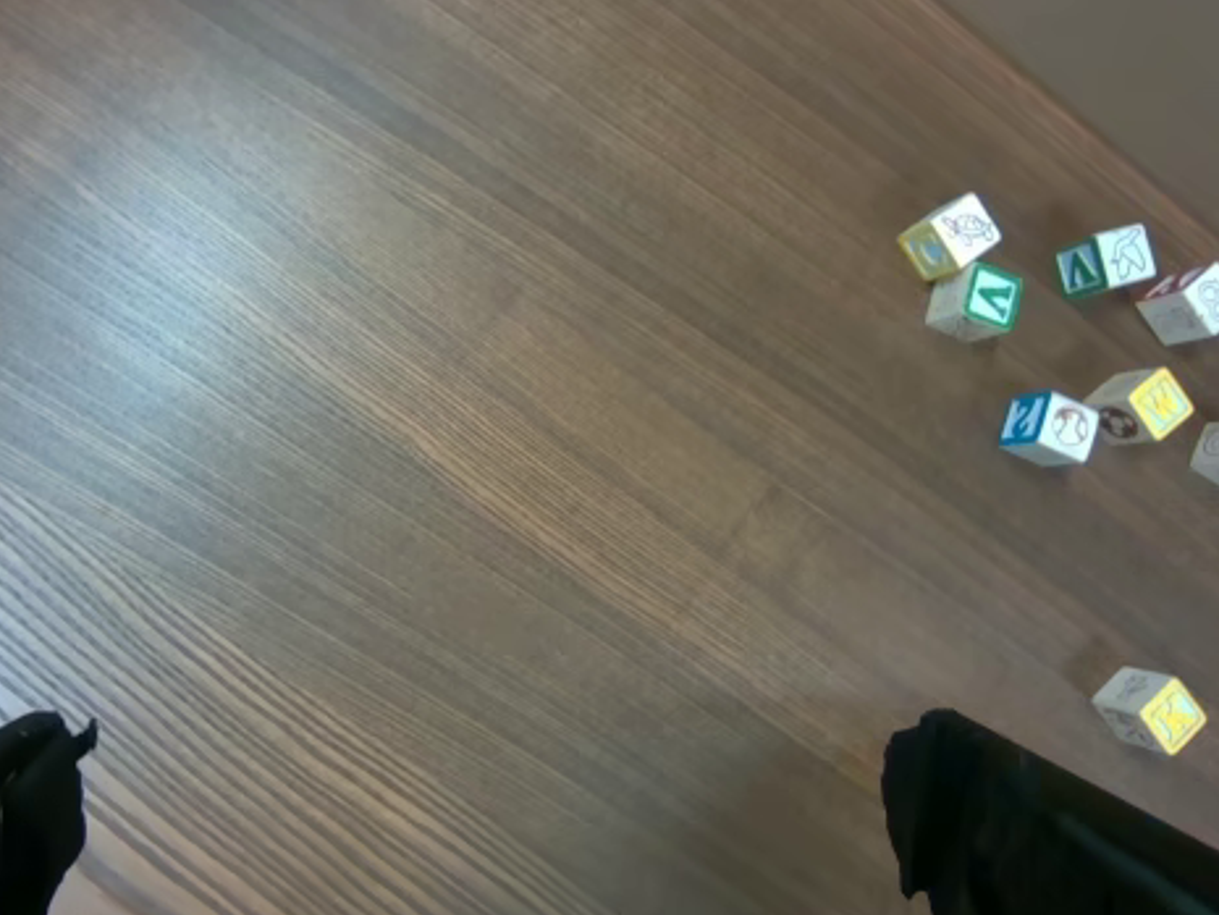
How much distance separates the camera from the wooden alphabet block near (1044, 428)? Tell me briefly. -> Close to 44.3 centimetres.
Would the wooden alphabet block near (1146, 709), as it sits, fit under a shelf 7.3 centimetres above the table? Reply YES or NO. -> YES
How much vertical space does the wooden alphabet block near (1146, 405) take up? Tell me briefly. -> It stands 3.1 centimetres high.
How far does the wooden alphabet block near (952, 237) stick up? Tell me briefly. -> Its top is 3.0 centimetres up.
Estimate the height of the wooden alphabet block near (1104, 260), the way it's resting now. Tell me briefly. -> It stands 3.1 centimetres high.
